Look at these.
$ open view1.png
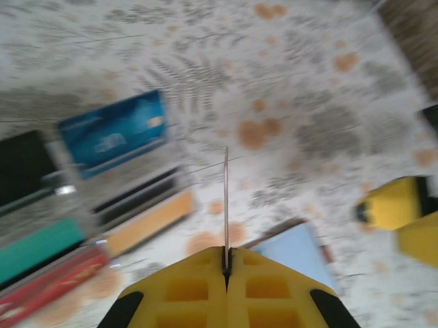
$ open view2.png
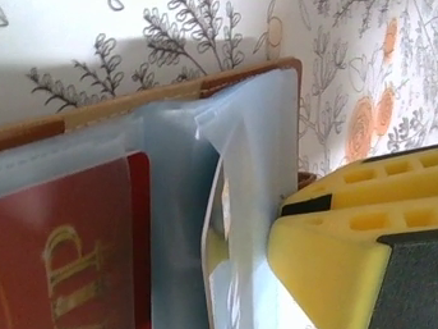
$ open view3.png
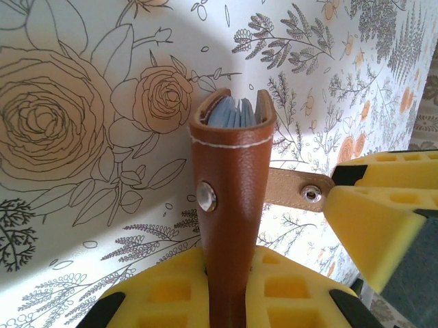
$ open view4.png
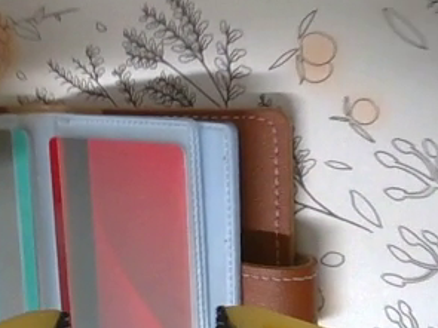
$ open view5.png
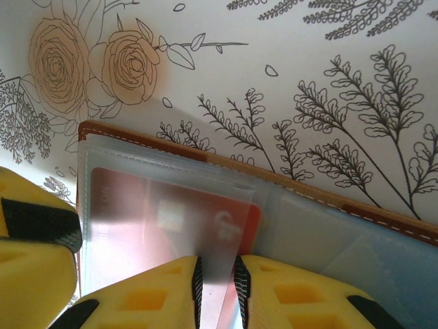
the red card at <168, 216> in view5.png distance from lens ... 90 mm
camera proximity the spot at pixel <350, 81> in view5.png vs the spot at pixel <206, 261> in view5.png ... The spot at pixel <350, 81> in view5.png
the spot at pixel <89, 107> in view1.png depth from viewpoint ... 312 mm
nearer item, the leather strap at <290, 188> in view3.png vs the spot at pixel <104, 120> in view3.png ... The spot at pixel <104, 120> in view3.png
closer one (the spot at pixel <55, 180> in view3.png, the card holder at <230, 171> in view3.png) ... The card holder at <230, 171> in view3.png
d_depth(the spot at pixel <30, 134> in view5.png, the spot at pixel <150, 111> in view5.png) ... 37 mm
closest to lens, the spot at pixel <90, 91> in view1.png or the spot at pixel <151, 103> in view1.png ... The spot at pixel <151, 103> in view1.png
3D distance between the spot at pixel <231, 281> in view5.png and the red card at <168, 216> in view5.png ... 30 mm
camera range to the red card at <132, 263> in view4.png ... 176 mm
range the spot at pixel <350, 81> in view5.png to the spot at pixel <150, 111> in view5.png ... 66 mm
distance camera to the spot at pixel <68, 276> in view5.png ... 71 mm
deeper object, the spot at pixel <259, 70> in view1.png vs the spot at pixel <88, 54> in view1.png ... The spot at pixel <259, 70> in view1.png
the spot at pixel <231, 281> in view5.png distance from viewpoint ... 90 mm
